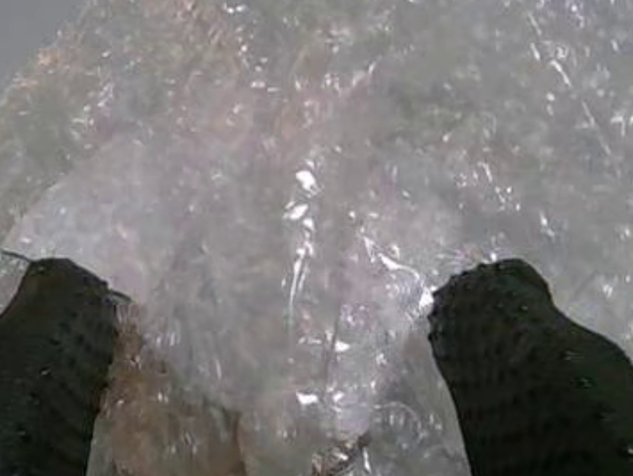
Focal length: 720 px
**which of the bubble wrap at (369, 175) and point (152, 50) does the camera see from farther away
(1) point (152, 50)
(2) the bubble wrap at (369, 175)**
1

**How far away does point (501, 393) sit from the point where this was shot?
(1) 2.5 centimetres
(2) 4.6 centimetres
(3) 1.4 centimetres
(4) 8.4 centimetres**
4

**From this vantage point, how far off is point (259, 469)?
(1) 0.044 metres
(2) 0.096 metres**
2

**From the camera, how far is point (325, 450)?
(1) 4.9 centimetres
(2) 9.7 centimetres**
2

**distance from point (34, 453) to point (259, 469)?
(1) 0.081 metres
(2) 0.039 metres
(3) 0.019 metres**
2

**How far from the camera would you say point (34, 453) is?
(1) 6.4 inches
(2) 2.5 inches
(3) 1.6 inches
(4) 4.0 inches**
2

